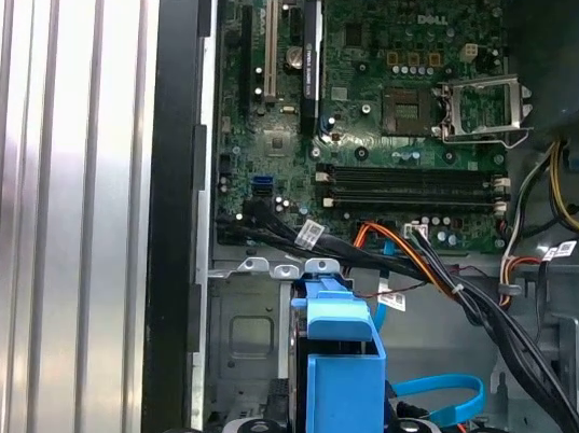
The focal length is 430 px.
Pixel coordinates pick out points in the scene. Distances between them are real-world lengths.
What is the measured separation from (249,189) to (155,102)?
0.525 ft

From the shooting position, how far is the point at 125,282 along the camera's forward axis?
369 millimetres

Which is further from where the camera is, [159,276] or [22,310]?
[22,310]

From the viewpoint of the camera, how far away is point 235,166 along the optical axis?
14.14 inches

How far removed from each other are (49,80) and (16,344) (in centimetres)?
23.3

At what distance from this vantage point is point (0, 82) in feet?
1.27

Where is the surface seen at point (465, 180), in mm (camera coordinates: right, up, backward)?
(146, 30, -353)

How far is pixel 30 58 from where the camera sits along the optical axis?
0.39 m

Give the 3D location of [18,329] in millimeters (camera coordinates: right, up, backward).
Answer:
(-232, -97, -364)

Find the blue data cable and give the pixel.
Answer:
[446,385]

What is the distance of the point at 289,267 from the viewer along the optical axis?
21.3cm

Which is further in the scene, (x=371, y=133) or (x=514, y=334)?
(x=371, y=133)

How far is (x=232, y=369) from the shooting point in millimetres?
355

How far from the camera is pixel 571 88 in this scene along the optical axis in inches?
11.48

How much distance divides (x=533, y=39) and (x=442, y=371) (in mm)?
284

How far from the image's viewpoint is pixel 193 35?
206 millimetres

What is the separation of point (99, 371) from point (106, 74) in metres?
0.26
